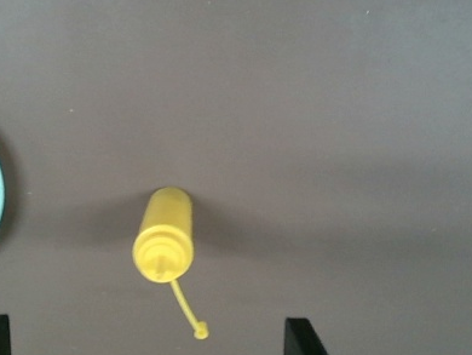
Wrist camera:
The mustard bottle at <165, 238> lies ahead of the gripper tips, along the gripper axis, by 20 centimetres.
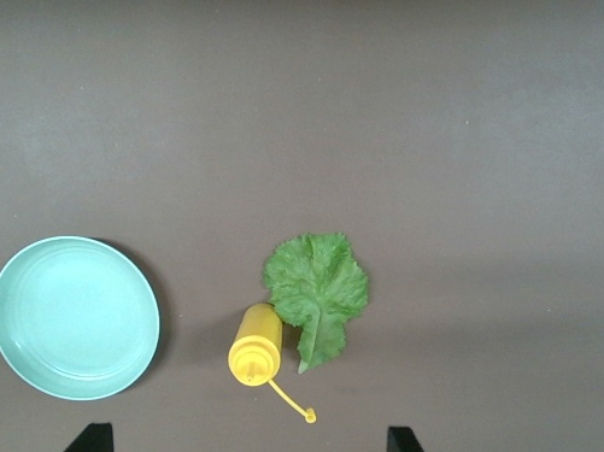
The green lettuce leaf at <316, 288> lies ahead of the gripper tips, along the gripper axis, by 38 centimetres.
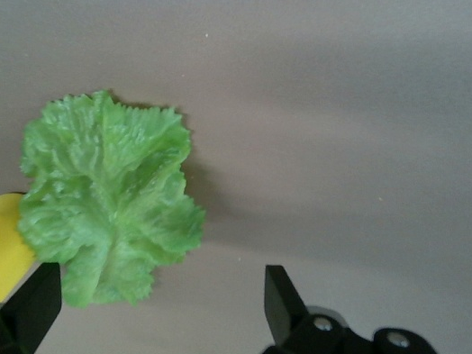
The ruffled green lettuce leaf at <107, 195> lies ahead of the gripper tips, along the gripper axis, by 5 centimetres.
